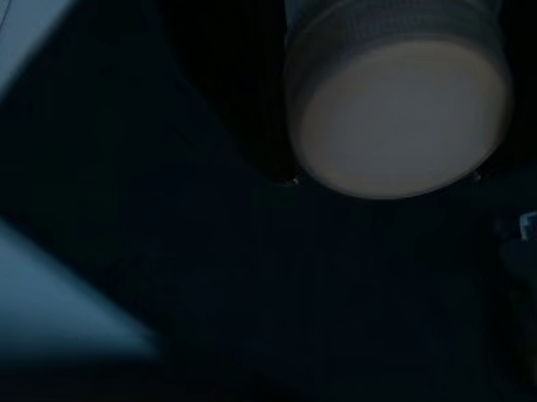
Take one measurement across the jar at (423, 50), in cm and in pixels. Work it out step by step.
Actual span ≈ 2.9 cm
Edges: (287, 50), (501, 50)
Apparent span = 501 − 287 = 214 px
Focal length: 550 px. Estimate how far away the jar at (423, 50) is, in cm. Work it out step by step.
Distance from the camera = focal length × actual span / apparent span = 550 × 2.9 / 214 = 7.5 cm
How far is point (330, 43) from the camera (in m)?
0.07
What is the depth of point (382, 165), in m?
0.08
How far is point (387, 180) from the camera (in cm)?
8.5
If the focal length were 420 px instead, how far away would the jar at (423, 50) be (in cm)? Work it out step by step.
Distance from the camera = focal length × actual span / apparent span = 420 × 2.9 / 214 = 5.7 cm
